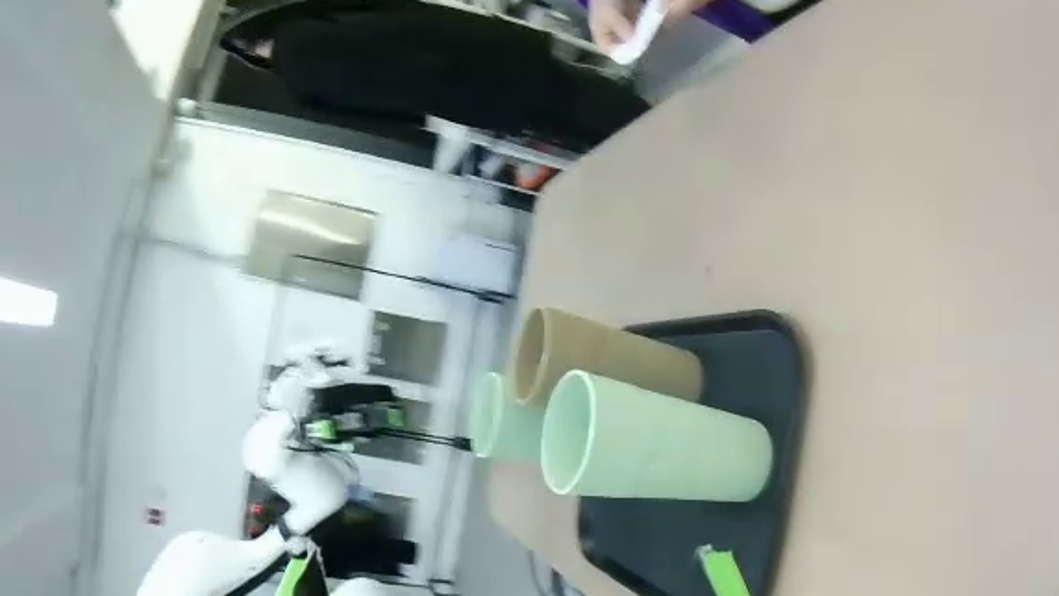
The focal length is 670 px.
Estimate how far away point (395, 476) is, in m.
4.253
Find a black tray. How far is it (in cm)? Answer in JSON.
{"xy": [643, 541], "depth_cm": 63.7}
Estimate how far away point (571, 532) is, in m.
0.806
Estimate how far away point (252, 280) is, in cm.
403.4
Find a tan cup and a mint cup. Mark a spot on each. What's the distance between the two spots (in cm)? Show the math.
Tan cup: pixel (560, 341), depth ≈ 53.7 cm
Mint cup: pixel (617, 439), depth ≈ 42.9 cm
Offset across the image ≈ 7.5 cm
Depth offset = 53.7 - 42.9 = 10.8 cm
Distance = sqrt(offset across the image^2 + depth offset^2) = sqrt(7.5^2 + 10.8^2) = 13.1 cm
